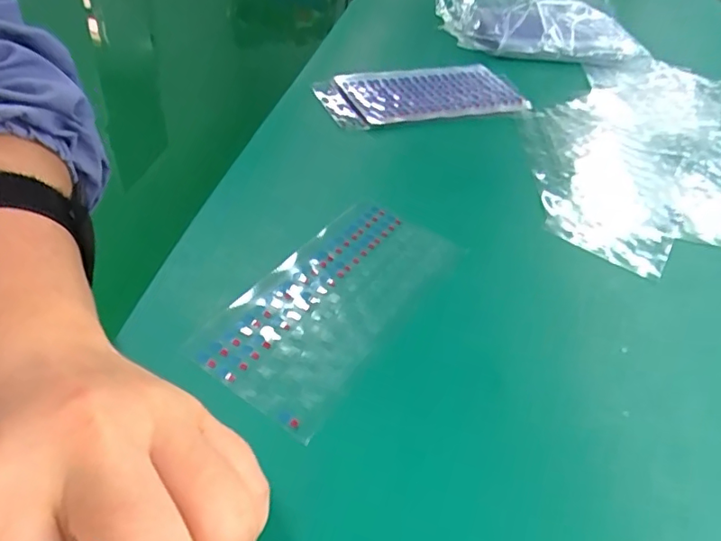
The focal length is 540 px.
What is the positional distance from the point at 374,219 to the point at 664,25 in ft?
1.83

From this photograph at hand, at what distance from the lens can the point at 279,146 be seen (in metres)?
0.30

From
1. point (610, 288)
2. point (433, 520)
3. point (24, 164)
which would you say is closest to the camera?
point (433, 520)

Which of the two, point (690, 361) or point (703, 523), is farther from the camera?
point (690, 361)

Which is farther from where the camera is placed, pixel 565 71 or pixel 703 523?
pixel 565 71

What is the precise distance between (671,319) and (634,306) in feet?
0.06

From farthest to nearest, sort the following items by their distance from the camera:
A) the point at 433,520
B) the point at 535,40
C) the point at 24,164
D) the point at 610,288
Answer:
the point at 535,40
the point at 610,288
the point at 24,164
the point at 433,520

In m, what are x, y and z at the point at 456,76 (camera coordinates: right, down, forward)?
(0.072, -0.146, 0.409)

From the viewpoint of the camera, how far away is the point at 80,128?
25.6 cm

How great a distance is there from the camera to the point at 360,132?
1.109ft

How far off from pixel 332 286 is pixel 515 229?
0.11m

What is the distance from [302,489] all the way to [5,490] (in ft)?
0.31

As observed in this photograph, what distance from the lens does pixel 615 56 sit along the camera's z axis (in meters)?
0.47

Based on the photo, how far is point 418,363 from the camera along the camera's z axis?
0.730 ft

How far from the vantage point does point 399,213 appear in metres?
0.29

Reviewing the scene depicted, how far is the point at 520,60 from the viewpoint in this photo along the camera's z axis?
1.496ft

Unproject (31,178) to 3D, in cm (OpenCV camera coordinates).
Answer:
(-13.3, -3.7, 21.9)

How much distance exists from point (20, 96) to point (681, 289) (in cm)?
32.1

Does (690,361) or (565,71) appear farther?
(565,71)

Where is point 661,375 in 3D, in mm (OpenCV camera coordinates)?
(129, 45, 233)

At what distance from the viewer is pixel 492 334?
0.780 feet

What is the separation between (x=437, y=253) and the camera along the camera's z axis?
0.27m

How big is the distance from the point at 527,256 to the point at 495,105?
15.9 cm
